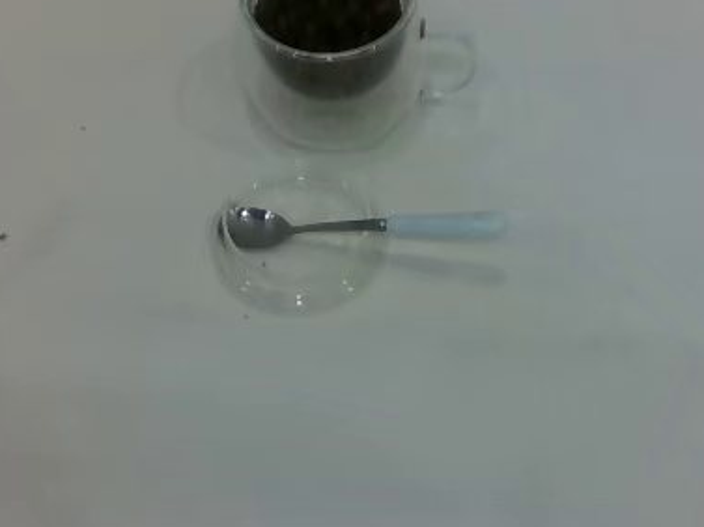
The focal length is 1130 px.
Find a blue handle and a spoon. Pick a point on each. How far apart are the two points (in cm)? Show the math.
Blue handle: at (484, 225), depth ≈ 57.9 cm
Spoon: at (253, 227), depth ≈ 57.6 cm
Gap across the image ≈ 11.8 cm
Depth gap = 57.9 − 57.6 = 0.3 cm
Total distance = √(gap across the image² + depth gap²) = √(11.8² + 0.3²) = 11.8 cm
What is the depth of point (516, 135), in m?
0.61
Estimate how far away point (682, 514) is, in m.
0.50
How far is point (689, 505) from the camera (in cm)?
50.2
